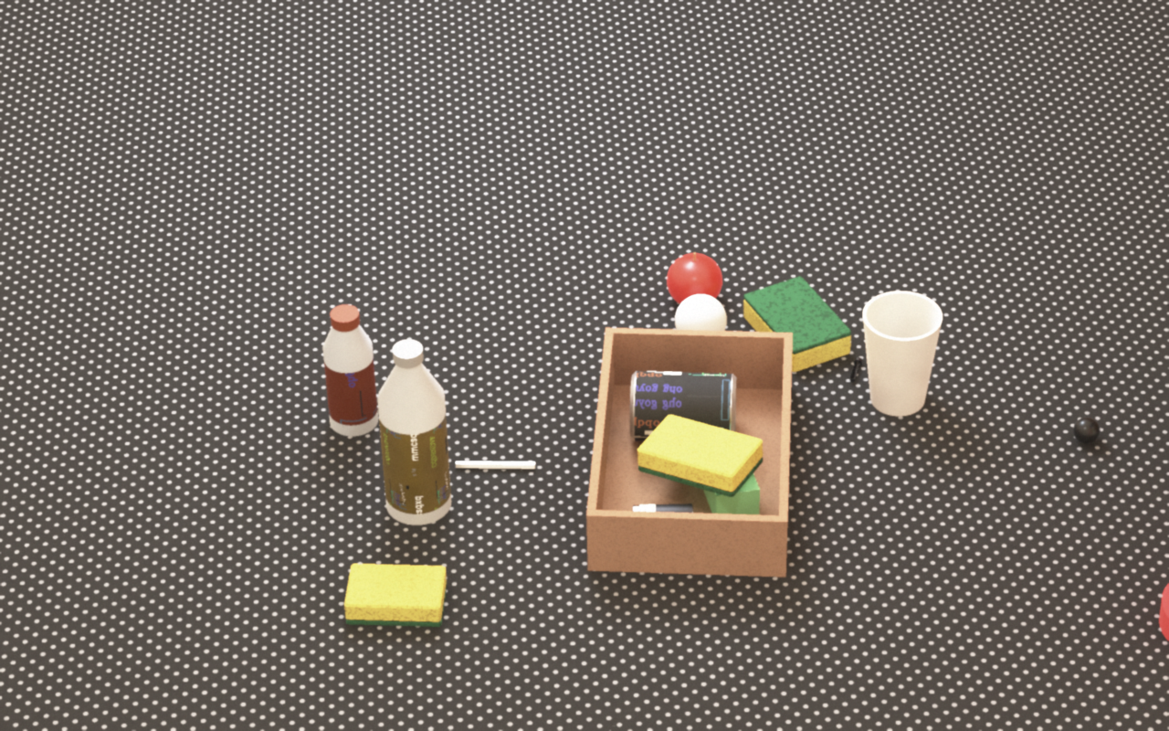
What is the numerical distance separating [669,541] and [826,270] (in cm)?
53.4

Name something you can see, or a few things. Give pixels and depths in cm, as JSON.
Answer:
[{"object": "sponge", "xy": [395, 595], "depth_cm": 301.2}]

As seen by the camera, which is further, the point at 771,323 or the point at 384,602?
the point at 771,323

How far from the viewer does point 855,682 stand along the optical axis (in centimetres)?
294.4

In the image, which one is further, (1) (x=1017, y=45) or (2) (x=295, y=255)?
(1) (x=1017, y=45)

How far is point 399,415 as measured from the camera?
3.04m

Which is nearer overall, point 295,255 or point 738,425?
point 738,425

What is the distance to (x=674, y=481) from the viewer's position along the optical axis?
10.192ft

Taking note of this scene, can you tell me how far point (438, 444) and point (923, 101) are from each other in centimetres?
93.3

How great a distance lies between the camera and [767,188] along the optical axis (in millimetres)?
3574

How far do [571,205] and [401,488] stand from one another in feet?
1.89

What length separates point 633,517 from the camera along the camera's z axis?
302.3 cm

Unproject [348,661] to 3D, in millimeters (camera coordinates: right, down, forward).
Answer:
(-232, 290, 2980)

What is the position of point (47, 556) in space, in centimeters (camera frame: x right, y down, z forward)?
(-54.9, 19.6, 310.5)

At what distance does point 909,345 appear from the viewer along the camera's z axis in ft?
10.41

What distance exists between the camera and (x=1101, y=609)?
9.891 ft

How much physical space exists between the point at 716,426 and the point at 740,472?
105mm

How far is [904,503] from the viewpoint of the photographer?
3143mm
